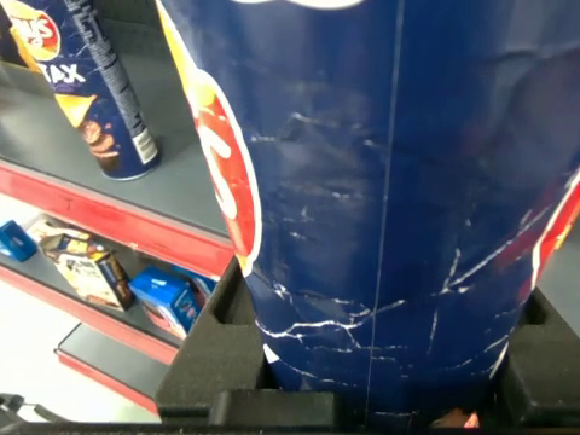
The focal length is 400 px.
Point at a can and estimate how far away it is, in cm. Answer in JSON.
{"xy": [65, 41], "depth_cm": 32.8}
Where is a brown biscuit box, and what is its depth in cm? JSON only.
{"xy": [87, 264], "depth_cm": 69.4}
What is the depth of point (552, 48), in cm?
4.0
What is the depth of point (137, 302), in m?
0.788
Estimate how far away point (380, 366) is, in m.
0.069
